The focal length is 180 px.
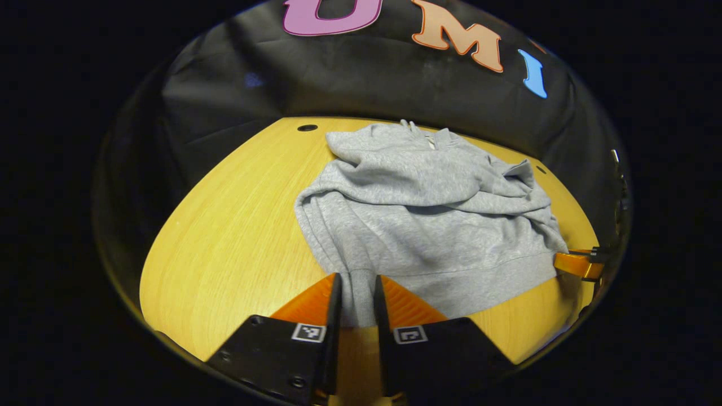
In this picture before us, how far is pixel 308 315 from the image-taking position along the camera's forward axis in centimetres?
7.9

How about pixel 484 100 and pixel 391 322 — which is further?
pixel 484 100

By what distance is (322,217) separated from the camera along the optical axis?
18.2 cm

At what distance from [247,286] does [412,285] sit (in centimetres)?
14.6

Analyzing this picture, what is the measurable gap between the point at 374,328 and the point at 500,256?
15.7 centimetres

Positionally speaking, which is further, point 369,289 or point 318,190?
point 318,190

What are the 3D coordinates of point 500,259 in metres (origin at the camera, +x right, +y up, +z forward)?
(0.154, -0.068, 0.147)

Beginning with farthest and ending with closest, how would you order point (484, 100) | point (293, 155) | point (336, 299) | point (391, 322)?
point (484, 100)
point (293, 155)
point (336, 299)
point (391, 322)

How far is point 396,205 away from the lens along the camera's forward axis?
0.645 ft

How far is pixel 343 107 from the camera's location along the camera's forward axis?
1.519 feet

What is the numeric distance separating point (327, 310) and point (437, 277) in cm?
10.2

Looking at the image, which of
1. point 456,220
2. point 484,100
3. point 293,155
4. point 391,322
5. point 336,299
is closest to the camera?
point 391,322

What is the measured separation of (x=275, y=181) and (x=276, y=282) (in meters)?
0.165

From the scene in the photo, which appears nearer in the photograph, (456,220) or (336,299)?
(336,299)

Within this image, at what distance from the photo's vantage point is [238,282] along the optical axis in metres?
0.126

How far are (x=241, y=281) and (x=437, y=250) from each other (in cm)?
19.0

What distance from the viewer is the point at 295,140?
35.1 centimetres

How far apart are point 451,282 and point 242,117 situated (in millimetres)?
645

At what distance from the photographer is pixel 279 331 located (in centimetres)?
5.5

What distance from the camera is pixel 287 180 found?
241mm

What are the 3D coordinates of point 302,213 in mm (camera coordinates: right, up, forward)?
(-63, -9, 185)

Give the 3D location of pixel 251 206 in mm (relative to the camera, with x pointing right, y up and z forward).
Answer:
(-139, -1, 199)

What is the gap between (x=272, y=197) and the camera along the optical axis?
213 millimetres
